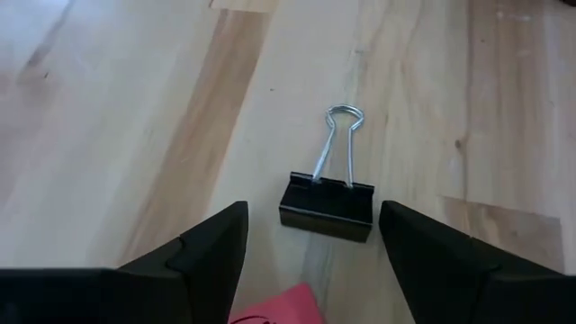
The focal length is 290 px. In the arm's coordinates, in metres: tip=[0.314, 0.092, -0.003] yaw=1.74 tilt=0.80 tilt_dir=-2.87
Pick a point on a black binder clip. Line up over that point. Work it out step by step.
Black binder clip: pixel (327, 202)
Where the gripper would land: (316, 215)
Gap right in the picture ≈ 0.004 m
Gap up in the picture ≈ 0.003 m
Picture right, in the arm's axes = (cos(yaw), sin(yaw)) = (cos(1.74), sin(1.74)) = (-0.168, 0.986)
Picture up, in the arm's axes = (-sin(yaw), cos(yaw)) = (-0.986, -0.168)
Move = gap right * picture right + gap up * picture up = 0.004 * (-0.168, 0.986) + 0.003 * (-0.986, -0.168) = (-0.004, 0.003) m
Target = tip + move = (0.314, 0.092) + (-0.004, 0.003) = (0.310, 0.095) m
Length of the move = sqrt((-0.004)^2 + 0.003^2) = 0.005 m
Lined up to begin with (within 0.02 m)? 0.005 < 0.02, so yes
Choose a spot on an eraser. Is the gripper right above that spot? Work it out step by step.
Eraser: pixel (274, 308)
Where the gripper would land: (316, 215)
Gap right in the picture ≈ -0.016 m
Gap up in the picture ≈ -0.032 m
Picture right, in the arm's axes = (cos(yaw), sin(yaw)) = (cos(1.74), sin(1.74)) = (-0.168, 0.986)
Picture up, in the arm's axes = (-sin(yaw), cos(yaw)) = (-0.986, -0.168)
Move = gap right * picture right + gap up * picture up = -0.016 * (-0.168, 0.986) + (-0.032) * (-0.986, -0.168) = (0.034, -0.010) m
Target = tip + move = (0.314, 0.092) + (0.034, -0.010) = (0.348, 0.082) m
Length of the move = sqrt(0.034^2 + (-0.010)^2) = 0.035 m
Lined up (within 0.02 m)? 0.035 >= 0.02, so no
